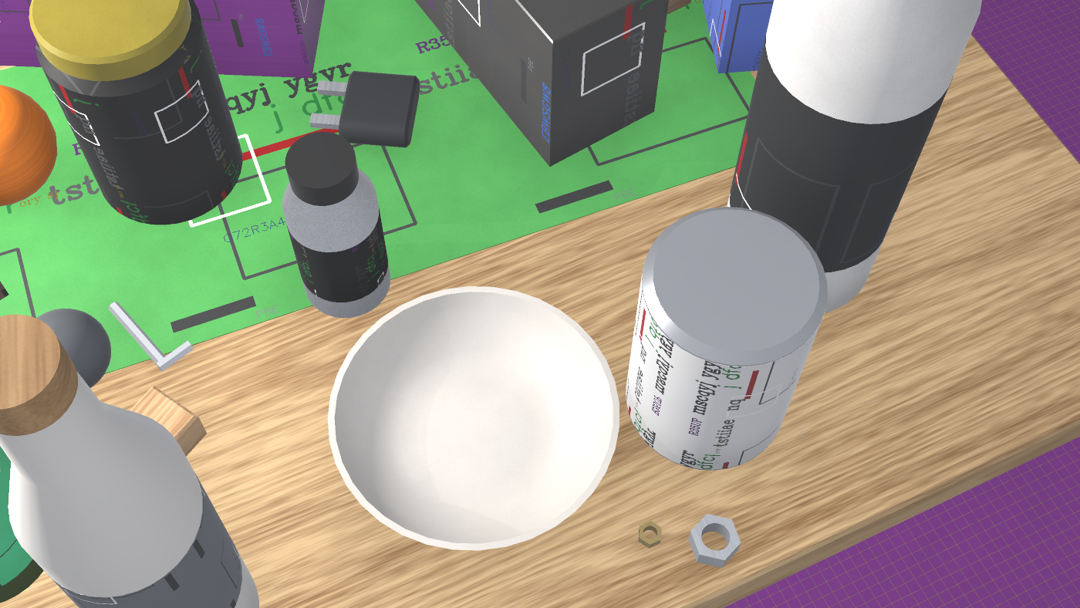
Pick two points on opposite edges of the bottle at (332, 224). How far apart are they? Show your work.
Physical size ≈ 4.0 cm
Opposite edges: (289, 233), (379, 215)
Size in the image = √((379 − 289)² + (233 − 215)²) = 92 px
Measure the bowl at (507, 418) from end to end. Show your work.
Physical size ≈ 12.8 cm
Opposite edges: (328, 418), (619, 418)
Size in the image = 619 − 328 = 291 px
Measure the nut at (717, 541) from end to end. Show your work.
Physical size ≈ 2.2 cm
Opposite edges: (690, 535), (739, 546)
Size in the image = √((739 − 690)² + (546 − 535)²) = 50 px
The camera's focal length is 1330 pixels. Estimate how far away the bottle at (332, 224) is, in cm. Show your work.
Distance = focal length × physical size / size in the image = 1330 × 4.0 / 92 = 57.8 cm
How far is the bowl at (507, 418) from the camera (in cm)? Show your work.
Distance = focal length × physical size / size in the image = 1330 × 12.8 / 291 = 58.5 cm
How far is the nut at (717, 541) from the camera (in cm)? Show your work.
Distance = focal length × physical size / size in the image = 1330 × 2.2 / 50 = 58.5 cm
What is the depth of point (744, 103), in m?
0.71
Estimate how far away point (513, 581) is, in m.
0.58
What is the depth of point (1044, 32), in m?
1.94
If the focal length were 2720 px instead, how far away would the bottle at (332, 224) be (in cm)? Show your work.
Distance = focal length × physical size / size in the image = 2720 × 4.0 / 92 = 118.3 cm
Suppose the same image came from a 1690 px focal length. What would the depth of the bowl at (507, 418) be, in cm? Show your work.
Distance = focal length × physical size / size in the image = 1690 × 12.8 / 291 = 74.3 cm
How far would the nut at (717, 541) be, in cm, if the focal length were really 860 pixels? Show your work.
Distance = focal length × physical size / size in the image = 860 × 2.2 / 50 = 37.8 cm
